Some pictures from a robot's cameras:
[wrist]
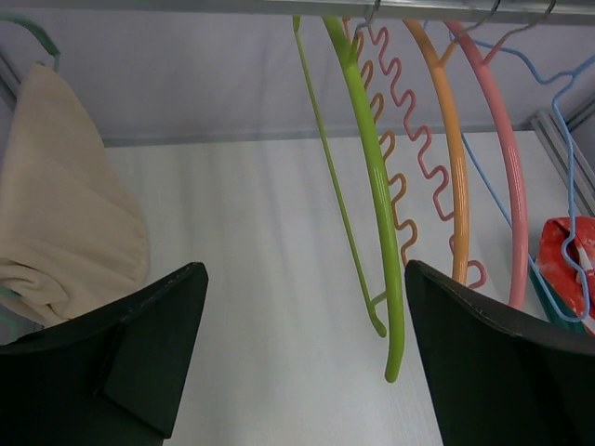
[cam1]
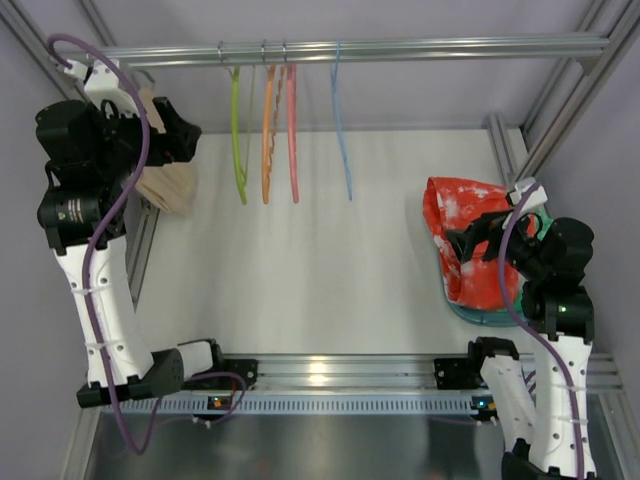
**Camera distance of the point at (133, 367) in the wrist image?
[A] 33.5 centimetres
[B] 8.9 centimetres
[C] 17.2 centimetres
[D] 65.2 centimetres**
B

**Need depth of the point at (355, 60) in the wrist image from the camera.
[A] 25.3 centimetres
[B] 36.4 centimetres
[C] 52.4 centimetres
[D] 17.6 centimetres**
A

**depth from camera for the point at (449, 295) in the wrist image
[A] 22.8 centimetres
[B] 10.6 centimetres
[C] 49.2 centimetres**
B

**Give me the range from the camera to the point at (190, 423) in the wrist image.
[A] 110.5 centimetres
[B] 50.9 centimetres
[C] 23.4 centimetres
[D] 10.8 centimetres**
B

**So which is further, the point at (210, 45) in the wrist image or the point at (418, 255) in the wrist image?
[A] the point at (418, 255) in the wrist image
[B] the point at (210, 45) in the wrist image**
A

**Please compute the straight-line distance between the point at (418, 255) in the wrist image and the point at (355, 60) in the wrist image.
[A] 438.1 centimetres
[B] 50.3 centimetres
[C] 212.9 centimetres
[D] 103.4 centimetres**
B

